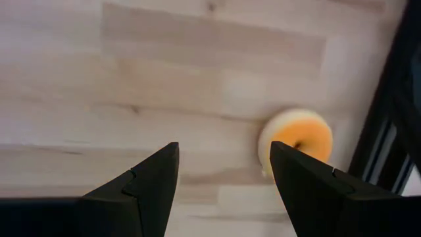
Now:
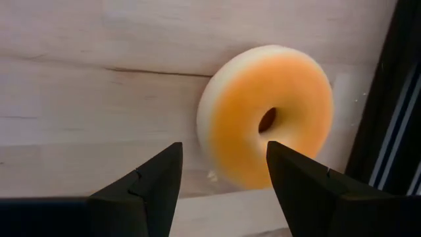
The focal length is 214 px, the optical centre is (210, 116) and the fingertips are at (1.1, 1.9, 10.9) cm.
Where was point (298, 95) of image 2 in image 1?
[311, 135]
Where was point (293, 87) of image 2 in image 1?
[309, 132]
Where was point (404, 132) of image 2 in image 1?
[384, 163]
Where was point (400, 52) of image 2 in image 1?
[380, 110]
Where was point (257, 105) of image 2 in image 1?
[289, 139]
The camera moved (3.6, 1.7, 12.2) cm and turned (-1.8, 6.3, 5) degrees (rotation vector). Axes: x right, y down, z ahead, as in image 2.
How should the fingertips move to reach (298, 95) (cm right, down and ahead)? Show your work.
Same point in image 1: (311, 135)
Lens distortion: small
Corrected for the turn = (311, 135) rotated by (1.8, -6.3, -5) degrees = (284, 120)
Shift in y = 120 − 95 = 25 px
Pixels from centre = 120 − 116 = 4 px
Depth = (focal length × move down − pixels from centre × move ahead) / shift = (214 × 1.7 − 4 × 12.2) / 25 = (363.8 − 48.8) / 25 = 315 / 25 = 12.6 cm
Right of the camera = (x − centre x) × depth / focal length = (298 − 210) × 12.6 / 214 = 5.2 cm
Down from the camera = (y − centre y) × depth / focal length = (95 − 116) × 12.6 / 214 = -1.2 cm
From the fingertips = (right, down, depth) − fingertips = (5.2, -1.2, 12.6) − (1.1, 1.9, 10.9) = (4.1, -3.1, 1.7) cm
Between the fingers? no
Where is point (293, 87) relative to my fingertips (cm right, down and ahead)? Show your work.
Same point in image 1: (309, 132)
Lens distortion: small
Corrected for the turn = (309, 132) rotated by (1.8, -6.3, -5) degrees = (282, 117)
Shift in y = 117 − 87 = 30 px
Pixels from centre = 117 − 116 = 1 px
Depth = (focal length × move down − pixels from centre × move ahead) / shift = (214 × 1.7 − 1 × 12.2) / 30 = (363.8 − 12.2) / 30 = 351.6 / 30 = 11.7 cm
Right of the camera = (x − centre x) × depth / focal length = (293 − 210) × 11.7 / 214 = 4.5 cm
Down from the camera = (y − centre y) × depth / focal length = (87 − 116) × 11.7 / 214 = -1.6 cm
From the fingertips = (right, down, depth) − fingertips = (4.5, -1.6, 11.7) − (1.1, 1.9, 10.9) = (3.4, -3.5, 0.8) cm
Between the fingers? no
